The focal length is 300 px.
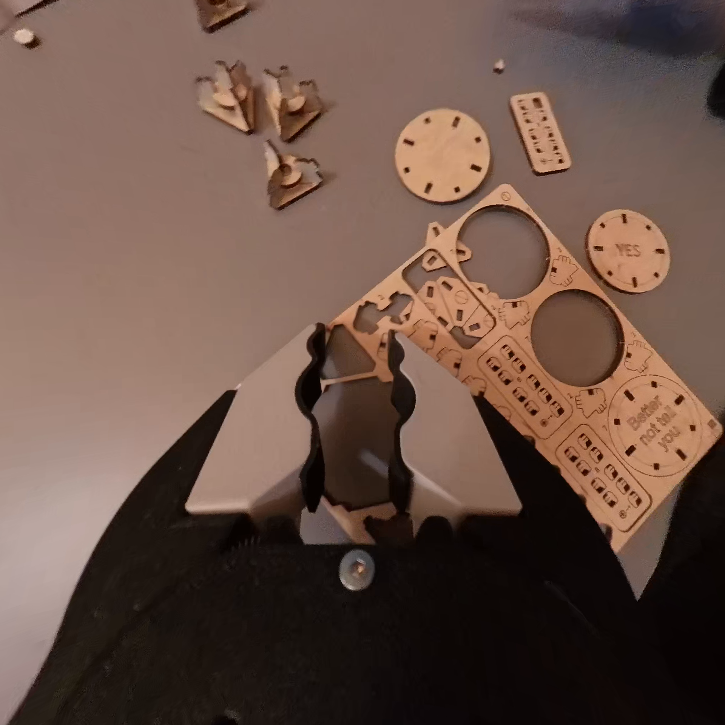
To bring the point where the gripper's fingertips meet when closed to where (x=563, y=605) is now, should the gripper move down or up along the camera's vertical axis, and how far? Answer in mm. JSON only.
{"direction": "down", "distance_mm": 52}

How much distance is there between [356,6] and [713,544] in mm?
361

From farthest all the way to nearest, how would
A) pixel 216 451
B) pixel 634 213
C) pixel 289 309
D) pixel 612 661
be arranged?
pixel 634 213
pixel 289 309
pixel 216 451
pixel 612 661

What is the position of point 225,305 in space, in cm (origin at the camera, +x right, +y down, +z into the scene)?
(-7.0, -2.9, 15.5)

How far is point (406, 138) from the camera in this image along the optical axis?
0.178 meters

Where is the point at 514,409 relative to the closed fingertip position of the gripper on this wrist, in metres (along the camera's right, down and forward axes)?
(0.080, 0.039, 0.007)

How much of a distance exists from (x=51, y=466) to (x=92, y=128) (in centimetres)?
17.2

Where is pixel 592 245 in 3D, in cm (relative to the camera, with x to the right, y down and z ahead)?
(13.6, -6.9, 18.0)

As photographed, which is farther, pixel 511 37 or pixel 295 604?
pixel 511 37

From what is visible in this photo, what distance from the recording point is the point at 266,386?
97 millimetres

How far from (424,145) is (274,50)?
105 millimetres

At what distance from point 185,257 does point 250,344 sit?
0.057 m

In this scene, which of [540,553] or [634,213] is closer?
[540,553]

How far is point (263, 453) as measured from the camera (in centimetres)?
7.5

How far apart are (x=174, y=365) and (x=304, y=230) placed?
3.78 inches

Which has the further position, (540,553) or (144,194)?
(144,194)

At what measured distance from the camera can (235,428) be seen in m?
0.082

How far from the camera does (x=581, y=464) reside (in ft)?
0.526

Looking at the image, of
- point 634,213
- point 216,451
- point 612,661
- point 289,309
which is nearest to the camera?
point 612,661

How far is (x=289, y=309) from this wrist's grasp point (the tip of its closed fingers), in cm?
4.1

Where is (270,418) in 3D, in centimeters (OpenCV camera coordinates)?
(-2.6, 1.6, 8.5)

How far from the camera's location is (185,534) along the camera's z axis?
0.059 m

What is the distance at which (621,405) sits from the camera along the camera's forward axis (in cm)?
16.6

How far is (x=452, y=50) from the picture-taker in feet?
0.632

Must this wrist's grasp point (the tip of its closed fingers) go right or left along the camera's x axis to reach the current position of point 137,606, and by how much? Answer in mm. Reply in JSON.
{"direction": "left", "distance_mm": 36}

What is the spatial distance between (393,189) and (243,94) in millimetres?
92

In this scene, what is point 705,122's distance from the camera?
0.206 meters
